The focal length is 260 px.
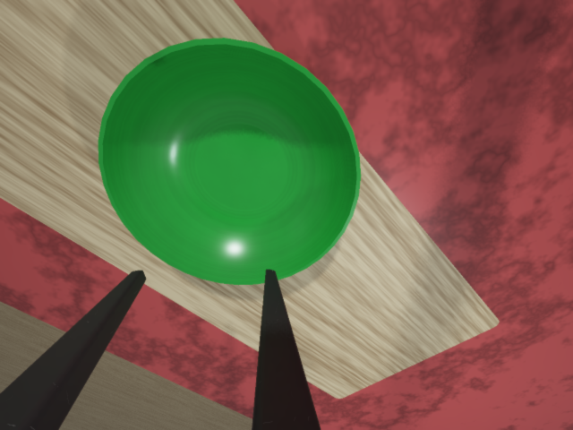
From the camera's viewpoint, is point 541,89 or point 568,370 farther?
point 568,370

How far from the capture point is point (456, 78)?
20.1 centimetres

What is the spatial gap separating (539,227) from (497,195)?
0.226 feet

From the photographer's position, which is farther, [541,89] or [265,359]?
[541,89]

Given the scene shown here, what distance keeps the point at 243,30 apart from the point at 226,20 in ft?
0.042

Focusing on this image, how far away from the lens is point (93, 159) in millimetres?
230

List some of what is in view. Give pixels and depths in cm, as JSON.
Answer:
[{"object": "bowl", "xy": [229, 160], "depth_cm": 22.7}]

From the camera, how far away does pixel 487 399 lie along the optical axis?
436 mm

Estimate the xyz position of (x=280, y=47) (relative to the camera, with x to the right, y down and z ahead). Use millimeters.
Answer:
(-4, -124, 190)

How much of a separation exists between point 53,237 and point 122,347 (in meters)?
0.185

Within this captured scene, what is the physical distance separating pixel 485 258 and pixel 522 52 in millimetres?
201

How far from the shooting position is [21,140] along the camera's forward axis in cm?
22.1

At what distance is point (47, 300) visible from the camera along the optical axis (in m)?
0.315

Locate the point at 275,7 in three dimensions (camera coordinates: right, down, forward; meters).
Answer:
(-0.008, -0.144, 0.179)

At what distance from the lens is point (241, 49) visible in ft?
0.494

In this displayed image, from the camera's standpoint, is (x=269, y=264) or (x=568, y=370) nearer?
(x=269, y=264)

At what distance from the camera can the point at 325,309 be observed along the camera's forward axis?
326 millimetres

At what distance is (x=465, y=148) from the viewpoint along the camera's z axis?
0.747 feet
